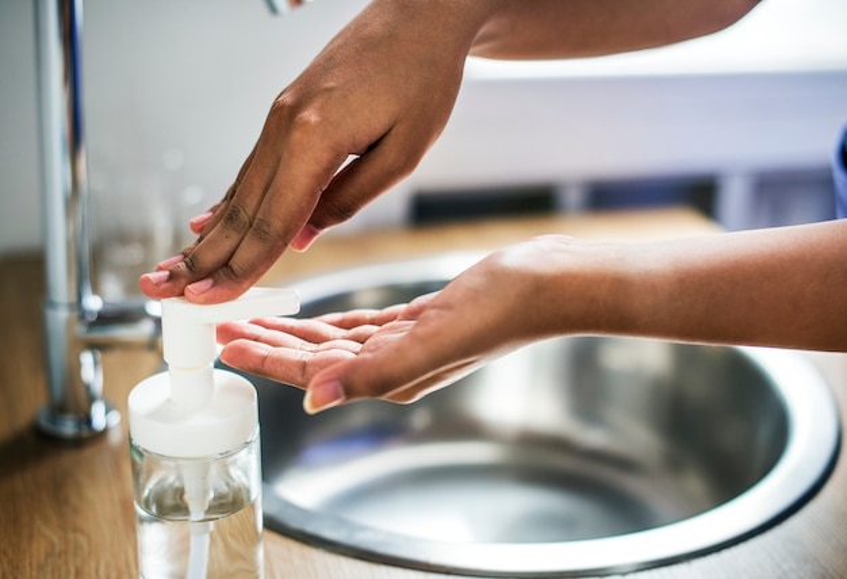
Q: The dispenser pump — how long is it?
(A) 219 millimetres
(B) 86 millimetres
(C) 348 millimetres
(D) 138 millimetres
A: (B) 86 millimetres
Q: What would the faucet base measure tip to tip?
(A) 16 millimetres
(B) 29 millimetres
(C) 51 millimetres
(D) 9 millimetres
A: (C) 51 millimetres
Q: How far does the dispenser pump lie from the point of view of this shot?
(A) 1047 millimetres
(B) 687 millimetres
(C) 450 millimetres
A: (B) 687 millimetres
